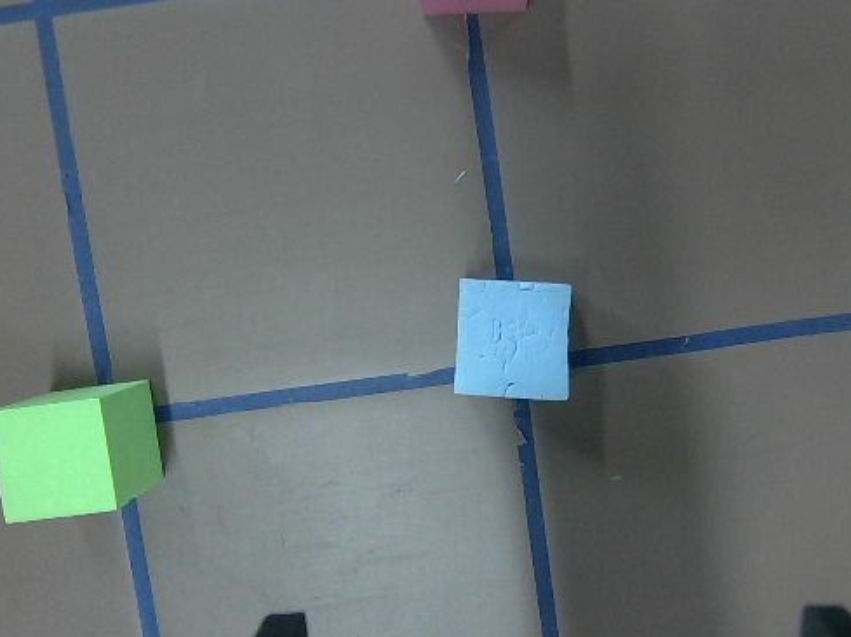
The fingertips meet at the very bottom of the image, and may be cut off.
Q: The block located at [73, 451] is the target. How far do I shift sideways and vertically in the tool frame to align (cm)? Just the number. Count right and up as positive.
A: (-22.8, -3.1)
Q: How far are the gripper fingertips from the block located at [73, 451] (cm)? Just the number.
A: 34.2
